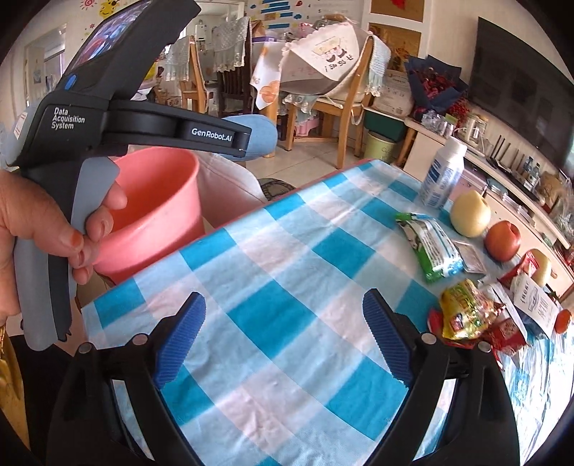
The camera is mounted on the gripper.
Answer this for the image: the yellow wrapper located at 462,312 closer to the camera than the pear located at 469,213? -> yep
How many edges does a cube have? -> A cube has twelve edges.
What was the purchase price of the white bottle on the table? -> The price of the bottle cannot be determined from the photo.
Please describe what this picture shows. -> The picture shows a gripper over a table with a blue and white checked covering, on which there are snack packets, fruit and a white bottle, while a hand holds a black device beside a pink tub and wooden chairs stand in the background.
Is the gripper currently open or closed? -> The gripper is open.
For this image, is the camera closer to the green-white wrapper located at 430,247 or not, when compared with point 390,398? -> nope
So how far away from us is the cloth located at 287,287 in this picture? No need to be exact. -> approximately 20 centimeters
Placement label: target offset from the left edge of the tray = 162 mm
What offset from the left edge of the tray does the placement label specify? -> The label specifies an offset of 162 mm.
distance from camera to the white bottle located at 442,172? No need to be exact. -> approximately 29 centimeters
